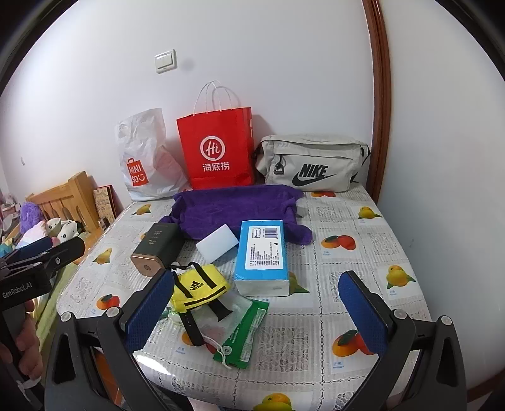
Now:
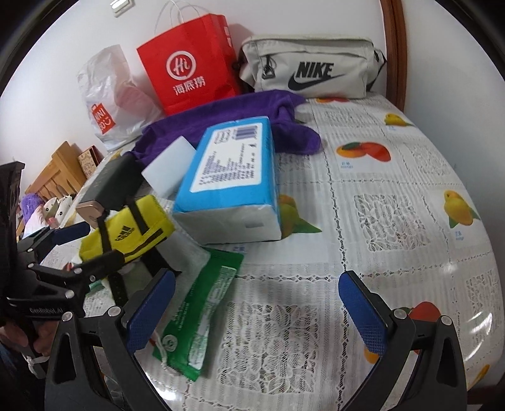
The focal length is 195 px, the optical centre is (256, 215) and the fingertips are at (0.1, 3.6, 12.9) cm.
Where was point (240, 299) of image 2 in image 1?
[268, 325]
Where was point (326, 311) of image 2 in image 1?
[312, 330]
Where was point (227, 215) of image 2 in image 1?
[265, 283]
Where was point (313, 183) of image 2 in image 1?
[306, 264]
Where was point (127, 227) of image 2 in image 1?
[197, 282]
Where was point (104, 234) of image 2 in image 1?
[179, 284]
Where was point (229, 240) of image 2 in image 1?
[260, 295]
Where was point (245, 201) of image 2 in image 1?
[276, 277]
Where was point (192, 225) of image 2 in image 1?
[244, 286]
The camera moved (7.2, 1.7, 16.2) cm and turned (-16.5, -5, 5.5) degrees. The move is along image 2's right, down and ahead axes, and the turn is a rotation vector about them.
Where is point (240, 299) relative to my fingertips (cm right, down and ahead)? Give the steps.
In image 1: (268, 325)
Lens distortion: too large to triangulate
Depth by eye: about 15.6 cm
Right of the camera: about -1.4 cm
Down from the camera: about 7.3 cm
Offset = (right, down, depth) - fingertips = (-1.4, 7.3, 15.6) - (0.1, 3.6, 12.9) = (-1.5, 3.7, 2.7) cm
Would the fingertips close on that exact spot? no
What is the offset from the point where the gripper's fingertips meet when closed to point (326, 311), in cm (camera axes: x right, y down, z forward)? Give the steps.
In image 1: (312, 330)
Lens distortion: too large to triangulate
Depth by eye: about 13.5 cm
Right of the camera: about 5.6 cm
Down from the camera: about 7.7 cm
Offset = (right, down, depth) - fingertips = (5.6, 7.7, 13.5) - (0.1, 3.6, 12.9) = (5.5, 4.1, 0.6) cm
Would the fingertips close on that exact spot? no
